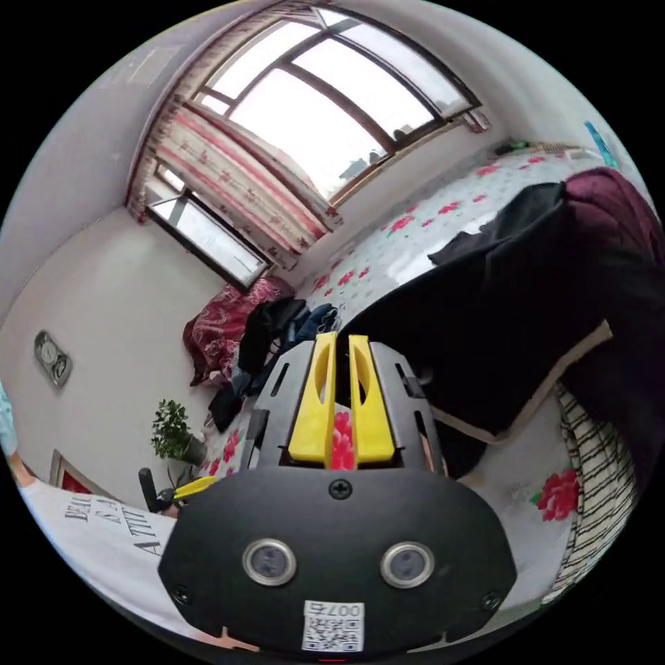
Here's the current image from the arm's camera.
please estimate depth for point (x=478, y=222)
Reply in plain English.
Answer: Estimated at 20.6 inches.
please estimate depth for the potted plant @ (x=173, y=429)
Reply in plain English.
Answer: Estimated at 34.1 inches.
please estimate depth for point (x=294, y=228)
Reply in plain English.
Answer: Estimated at 57.8 inches.
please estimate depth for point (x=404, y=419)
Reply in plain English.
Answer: Estimated at 2.7 inches.
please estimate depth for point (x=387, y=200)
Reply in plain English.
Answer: Estimated at 49.9 inches.
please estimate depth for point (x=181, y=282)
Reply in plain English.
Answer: Estimated at 62.4 inches.
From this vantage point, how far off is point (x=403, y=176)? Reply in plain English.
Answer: I'd say 43.6 inches.
